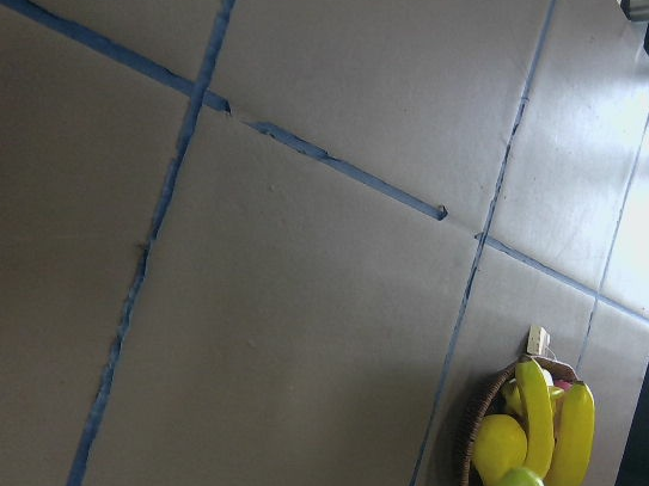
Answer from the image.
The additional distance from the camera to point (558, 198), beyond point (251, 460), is 30.3 cm.
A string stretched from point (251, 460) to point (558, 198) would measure 54.6 cm.
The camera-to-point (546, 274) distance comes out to 77.6 cm.
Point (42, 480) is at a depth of 34.4 cm.
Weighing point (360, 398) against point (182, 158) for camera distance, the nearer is point (182, 158).
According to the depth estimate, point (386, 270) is 53.6 cm from the camera.
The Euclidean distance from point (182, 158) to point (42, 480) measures 22.1 cm.
